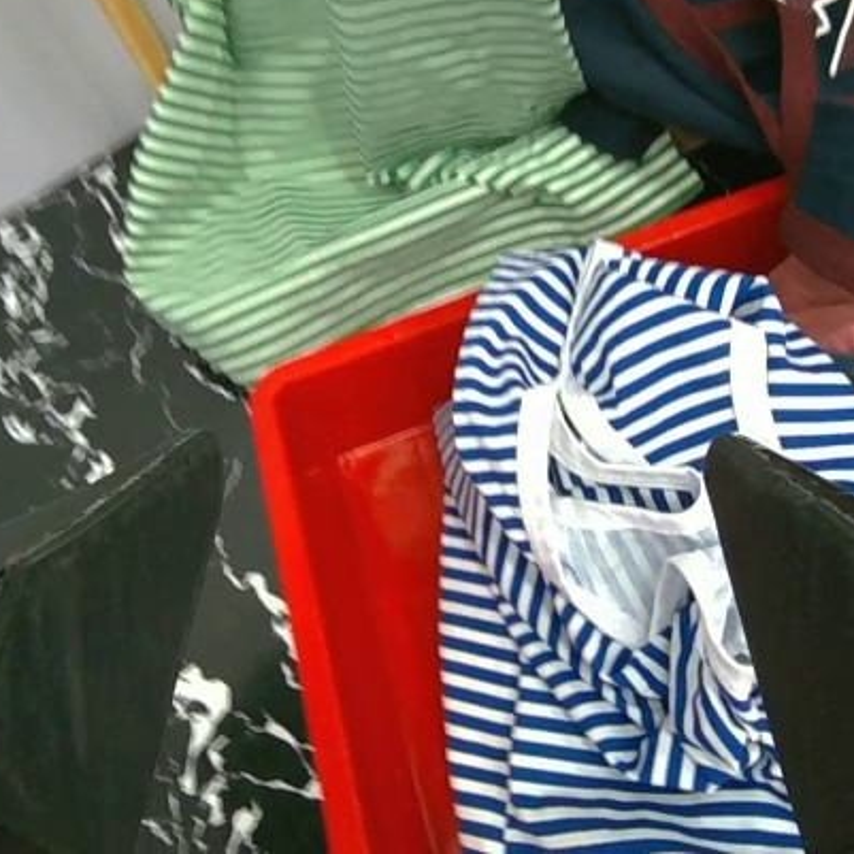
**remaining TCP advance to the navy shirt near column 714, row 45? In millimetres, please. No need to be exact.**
298 millimetres

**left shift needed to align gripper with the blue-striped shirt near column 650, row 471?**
no

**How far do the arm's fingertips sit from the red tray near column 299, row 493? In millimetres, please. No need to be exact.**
239 millimetres

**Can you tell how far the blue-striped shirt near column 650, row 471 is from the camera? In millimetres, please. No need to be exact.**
304 millimetres

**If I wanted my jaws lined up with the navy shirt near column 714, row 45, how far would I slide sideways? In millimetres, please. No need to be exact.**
right: 115 millimetres

